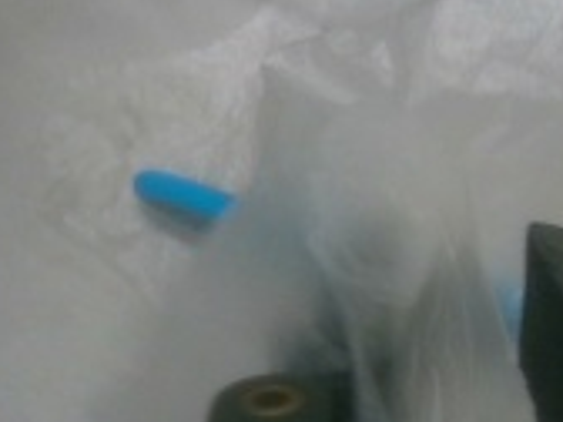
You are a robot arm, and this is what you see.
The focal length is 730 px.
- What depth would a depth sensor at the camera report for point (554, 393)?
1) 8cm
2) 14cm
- 1
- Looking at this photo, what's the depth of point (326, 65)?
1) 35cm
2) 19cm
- 2
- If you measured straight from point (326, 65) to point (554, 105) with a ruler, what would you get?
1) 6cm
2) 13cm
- 1
